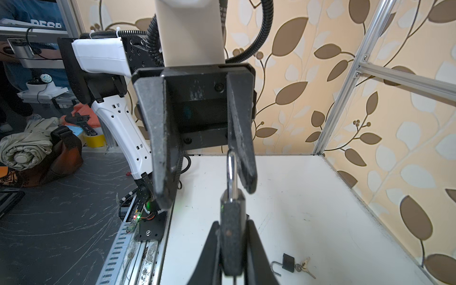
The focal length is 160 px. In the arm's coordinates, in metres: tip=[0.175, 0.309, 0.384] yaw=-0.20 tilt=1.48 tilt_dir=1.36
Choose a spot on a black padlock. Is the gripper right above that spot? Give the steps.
Black padlock: at (231, 231)
Going straight down, the gripper lands at: (232, 229)
Error right in the picture: about -0.003 m
Error up in the picture: about -0.014 m
Picture right, in the arm's axes = (cos(yaw), sin(yaw)) = (cos(-0.20), sin(-0.20)) = (0.980, -0.199)
Picture up, in the arm's axes = (-sin(yaw), cos(yaw)) = (0.199, 0.980)
Move = error right * picture right + error up * picture up = -0.003 * (0.980, -0.199) + (-0.014) * (0.199, 0.980) = (-0.006, -0.013) m
Target = tip + move = (0.175, 0.309) + (-0.006, -0.013) = (0.169, 0.296) m
Distance to move = sqrt((-0.006)^2 + (-0.013)^2) = 0.014 m
Lined up (within 0.02 m)? 0.014 < 0.02, so yes
